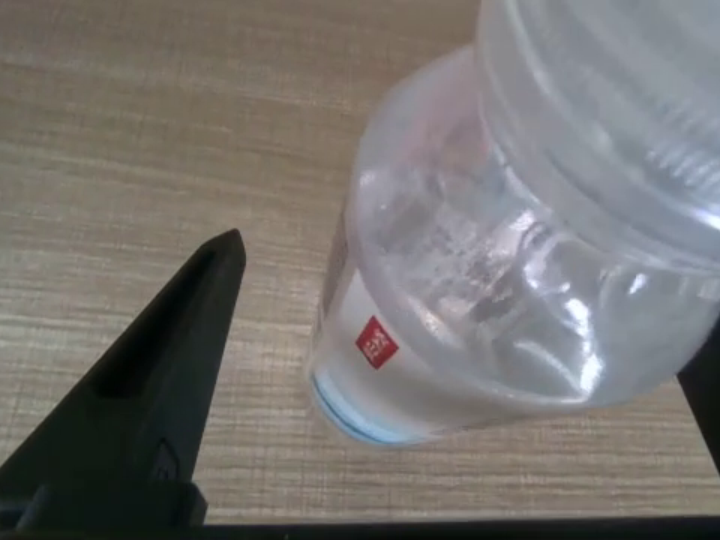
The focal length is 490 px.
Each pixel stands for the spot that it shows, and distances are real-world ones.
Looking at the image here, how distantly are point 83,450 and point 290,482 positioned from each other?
5.23 inches

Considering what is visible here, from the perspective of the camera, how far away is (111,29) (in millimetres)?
255

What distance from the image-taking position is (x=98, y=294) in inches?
7.99

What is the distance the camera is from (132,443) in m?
0.068

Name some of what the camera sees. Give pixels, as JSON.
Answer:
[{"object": "bottle", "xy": [516, 285]}]

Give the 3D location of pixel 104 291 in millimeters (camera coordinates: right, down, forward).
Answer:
(-104, 9, 204)

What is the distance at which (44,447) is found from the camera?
0.067 metres

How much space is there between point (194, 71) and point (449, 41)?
149mm

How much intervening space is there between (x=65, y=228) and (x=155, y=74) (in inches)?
3.60

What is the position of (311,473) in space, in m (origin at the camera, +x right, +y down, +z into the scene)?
(-0.019, 0.078, 0.189)

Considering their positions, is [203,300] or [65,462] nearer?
[65,462]

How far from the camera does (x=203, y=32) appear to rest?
26.4 centimetres

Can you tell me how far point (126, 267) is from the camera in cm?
20.9

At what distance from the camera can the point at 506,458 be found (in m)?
0.203

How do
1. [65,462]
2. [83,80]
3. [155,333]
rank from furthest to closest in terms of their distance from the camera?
[83,80] → [155,333] → [65,462]

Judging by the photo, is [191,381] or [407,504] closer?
[191,381]

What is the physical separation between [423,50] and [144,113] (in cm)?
15.8

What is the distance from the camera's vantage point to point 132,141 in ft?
0.762
